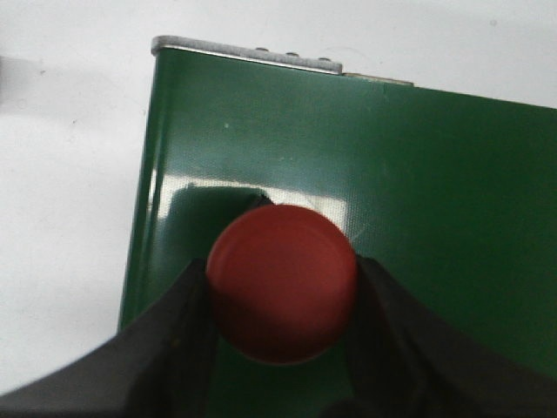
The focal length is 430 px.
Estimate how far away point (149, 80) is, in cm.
24.6
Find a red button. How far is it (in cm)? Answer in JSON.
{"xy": [281, 265], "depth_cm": 11.0}
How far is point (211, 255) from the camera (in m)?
0.11
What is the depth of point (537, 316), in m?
0.19
